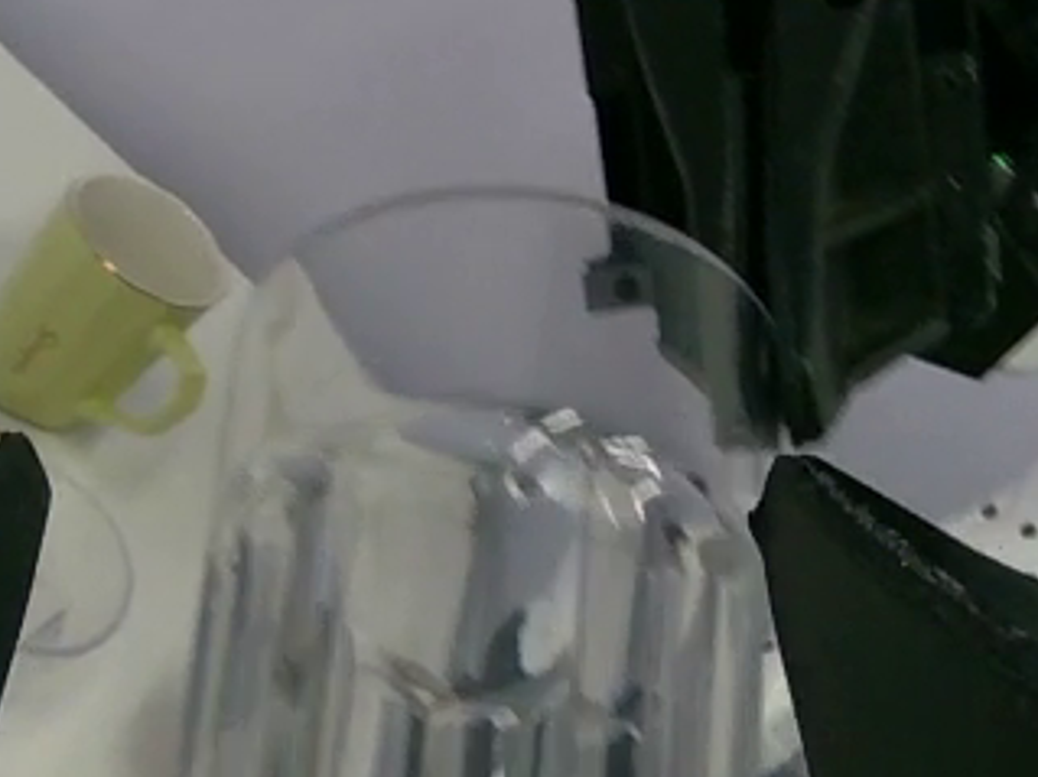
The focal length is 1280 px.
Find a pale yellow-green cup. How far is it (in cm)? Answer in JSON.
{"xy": [122, 268], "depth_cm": 58.9}
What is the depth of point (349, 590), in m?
0.14
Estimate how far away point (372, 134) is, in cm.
82.5
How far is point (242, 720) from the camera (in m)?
0.14
